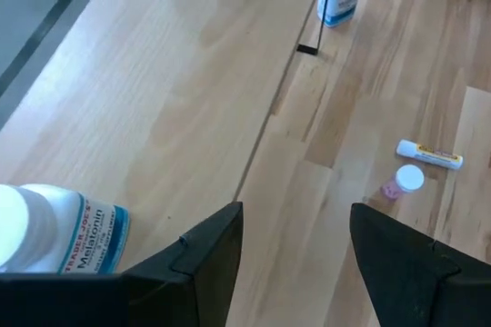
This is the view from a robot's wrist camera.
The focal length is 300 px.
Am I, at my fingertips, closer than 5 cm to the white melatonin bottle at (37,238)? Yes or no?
No
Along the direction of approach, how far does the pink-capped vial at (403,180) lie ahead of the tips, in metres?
0.177
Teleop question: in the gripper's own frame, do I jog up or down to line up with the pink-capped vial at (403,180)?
down
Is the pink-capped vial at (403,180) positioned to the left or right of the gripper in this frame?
right
